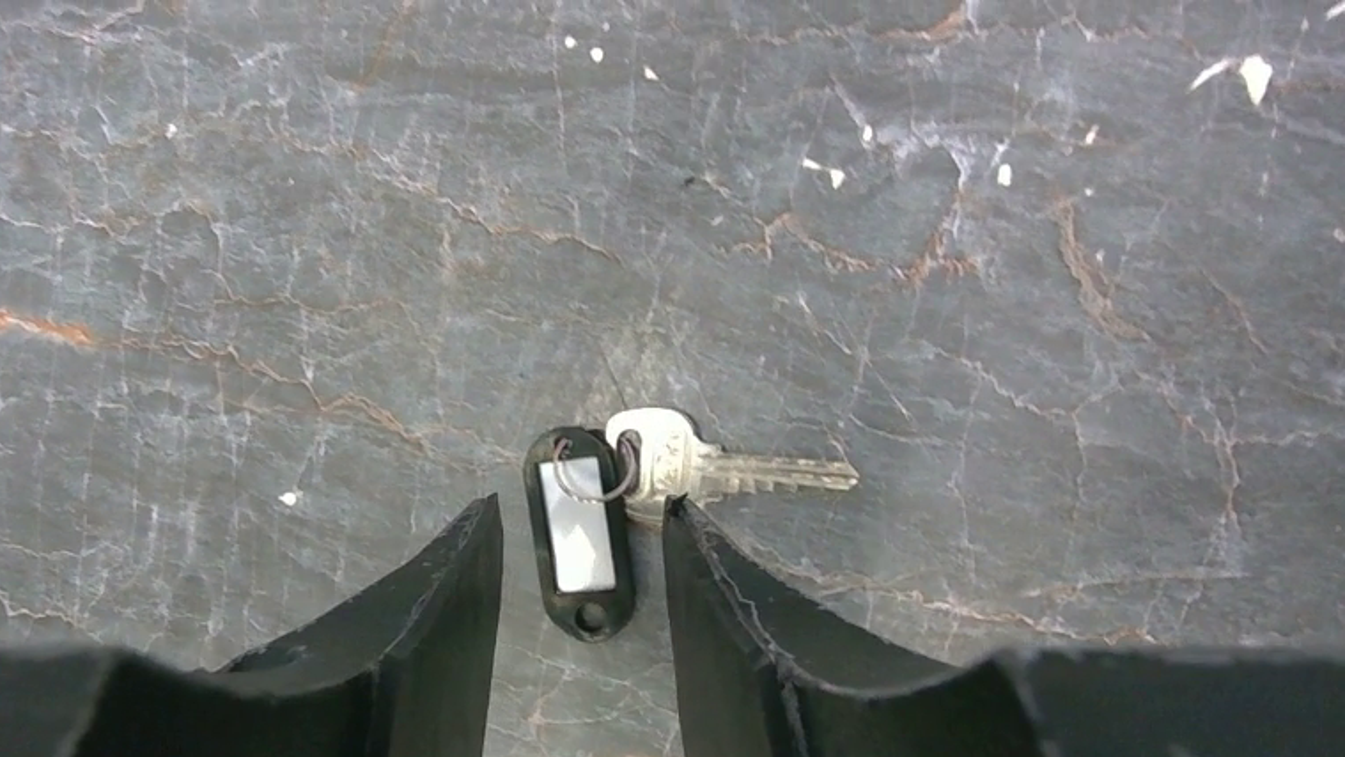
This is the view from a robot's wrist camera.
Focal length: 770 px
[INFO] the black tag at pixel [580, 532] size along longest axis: 4.8 cm.
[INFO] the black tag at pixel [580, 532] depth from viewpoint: 16.7 cm.
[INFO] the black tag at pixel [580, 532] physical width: 2.1 cm.
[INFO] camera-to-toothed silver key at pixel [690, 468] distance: 16.6 cm.
